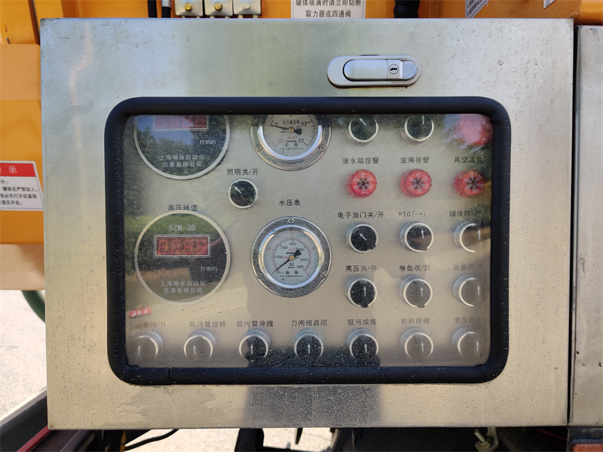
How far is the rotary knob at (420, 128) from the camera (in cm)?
47.3
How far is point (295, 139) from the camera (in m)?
0.467
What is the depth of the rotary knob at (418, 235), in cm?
47.6
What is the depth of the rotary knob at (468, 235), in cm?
47.6
